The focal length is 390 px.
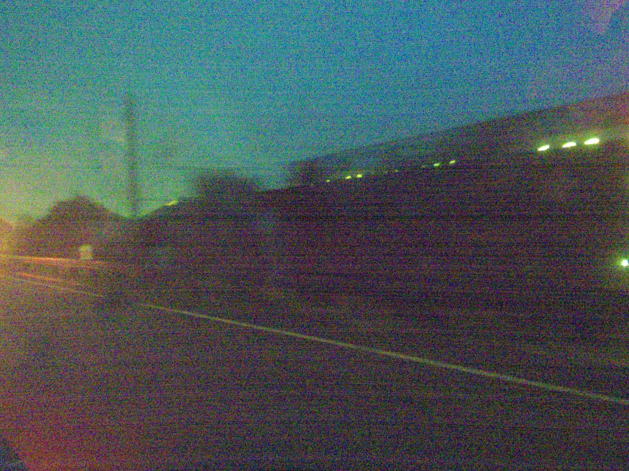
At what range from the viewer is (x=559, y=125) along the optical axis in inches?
205

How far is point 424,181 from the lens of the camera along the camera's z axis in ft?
20.8

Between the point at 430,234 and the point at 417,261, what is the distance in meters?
0.49

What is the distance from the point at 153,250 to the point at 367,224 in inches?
339

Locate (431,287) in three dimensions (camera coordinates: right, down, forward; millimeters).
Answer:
(1697, 736, 5820)

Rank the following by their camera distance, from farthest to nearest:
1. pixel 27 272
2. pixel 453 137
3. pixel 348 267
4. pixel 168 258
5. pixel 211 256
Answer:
pixel 27 272, pixel 168 258, pixel 211 256, pixel 348 267, pixel 453 137

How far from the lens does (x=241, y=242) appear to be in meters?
9.07

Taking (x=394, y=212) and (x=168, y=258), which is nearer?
(x=394, y=212)

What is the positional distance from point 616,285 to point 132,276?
13.6m

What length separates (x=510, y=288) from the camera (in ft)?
17.2

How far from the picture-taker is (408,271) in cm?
650

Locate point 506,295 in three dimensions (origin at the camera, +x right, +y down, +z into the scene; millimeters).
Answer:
(2497, 759, 5264)

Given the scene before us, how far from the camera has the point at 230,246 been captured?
9270 mm

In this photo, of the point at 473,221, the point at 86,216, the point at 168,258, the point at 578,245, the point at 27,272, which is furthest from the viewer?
the point at 27,272

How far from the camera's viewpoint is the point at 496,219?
5.71m

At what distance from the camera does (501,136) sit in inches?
222

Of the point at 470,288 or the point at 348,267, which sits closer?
the point at 470,288

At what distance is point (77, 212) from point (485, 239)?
1651cm

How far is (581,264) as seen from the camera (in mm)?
5098

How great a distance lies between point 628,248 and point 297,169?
5.31 metres

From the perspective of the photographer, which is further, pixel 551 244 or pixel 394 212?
pixel 394 212

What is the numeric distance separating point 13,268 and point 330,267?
21.1m

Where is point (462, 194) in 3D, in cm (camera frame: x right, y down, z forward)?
(219, -60, 597)
